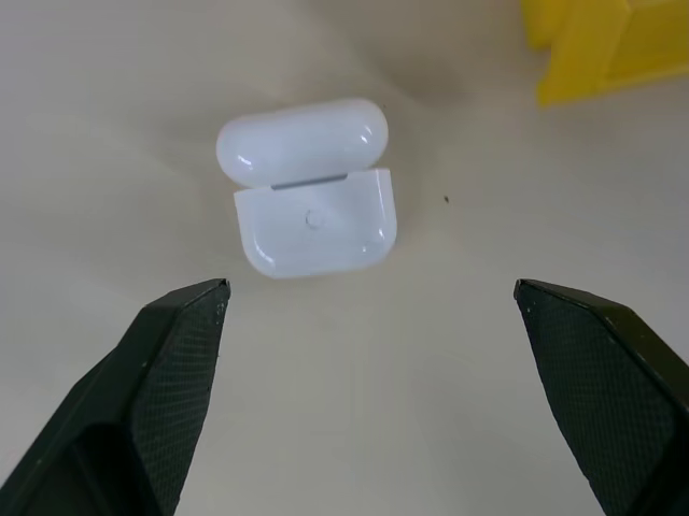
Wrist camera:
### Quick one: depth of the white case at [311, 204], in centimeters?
Approx. 12.3 cm

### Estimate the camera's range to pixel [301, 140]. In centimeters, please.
Approx. 11.6 cm

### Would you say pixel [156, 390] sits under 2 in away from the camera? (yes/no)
No

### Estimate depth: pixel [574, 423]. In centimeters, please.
Approx. 7.8 cm

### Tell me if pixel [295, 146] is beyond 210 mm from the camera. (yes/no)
No

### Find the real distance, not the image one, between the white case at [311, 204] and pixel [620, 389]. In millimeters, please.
Approx. 86 mm

